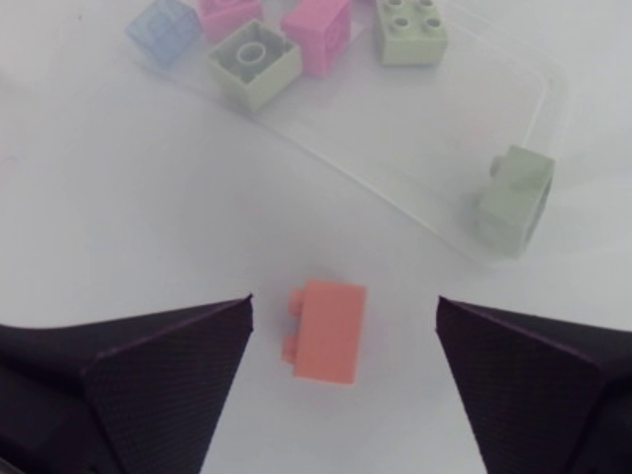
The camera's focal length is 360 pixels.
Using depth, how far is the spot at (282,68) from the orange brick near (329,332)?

11.5 cm

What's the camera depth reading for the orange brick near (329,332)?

10.6 cm

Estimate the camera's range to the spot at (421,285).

13.9 cm

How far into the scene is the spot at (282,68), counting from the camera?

15.0 cm

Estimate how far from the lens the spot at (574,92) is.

15.9 cm

